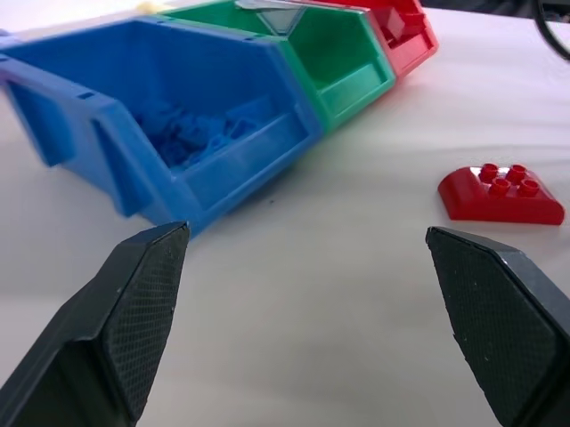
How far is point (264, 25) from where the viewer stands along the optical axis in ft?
1.122

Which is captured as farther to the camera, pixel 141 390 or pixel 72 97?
pixel 72 97

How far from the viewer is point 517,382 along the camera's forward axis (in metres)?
0.064

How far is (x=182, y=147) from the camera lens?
251 mm

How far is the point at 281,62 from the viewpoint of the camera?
20.9 centimetres

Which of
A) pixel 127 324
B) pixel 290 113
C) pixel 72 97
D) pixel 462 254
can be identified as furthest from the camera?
pixel 290 113

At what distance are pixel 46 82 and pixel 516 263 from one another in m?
0.216

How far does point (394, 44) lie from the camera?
0.346 metres

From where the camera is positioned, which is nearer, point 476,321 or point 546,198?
point 476,321

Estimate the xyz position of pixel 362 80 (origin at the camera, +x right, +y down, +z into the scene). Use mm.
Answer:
(63, -108, 280)

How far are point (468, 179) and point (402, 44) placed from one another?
0.191 metres

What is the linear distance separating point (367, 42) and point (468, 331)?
0.920ft

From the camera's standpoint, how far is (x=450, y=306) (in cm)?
9.0

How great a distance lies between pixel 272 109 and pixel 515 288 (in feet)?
0.612

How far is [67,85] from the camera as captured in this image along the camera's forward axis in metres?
0.175

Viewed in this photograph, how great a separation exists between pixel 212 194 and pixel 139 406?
0.119m

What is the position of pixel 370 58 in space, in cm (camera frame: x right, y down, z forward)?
(7.5, -13.6, 30.2)

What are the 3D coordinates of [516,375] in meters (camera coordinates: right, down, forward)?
(0.043, 0.030, 0.064)

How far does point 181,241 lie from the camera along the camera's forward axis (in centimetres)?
9.5

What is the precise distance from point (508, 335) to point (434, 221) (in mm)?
161

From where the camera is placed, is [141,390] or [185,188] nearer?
[141,390]

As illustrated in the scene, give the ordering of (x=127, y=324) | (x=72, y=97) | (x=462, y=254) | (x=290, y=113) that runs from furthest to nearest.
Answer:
(x=290, y=113) > (x=72, y=97) > (x=462, y=254) > (x=127, y=324)

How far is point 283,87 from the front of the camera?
0.214 m
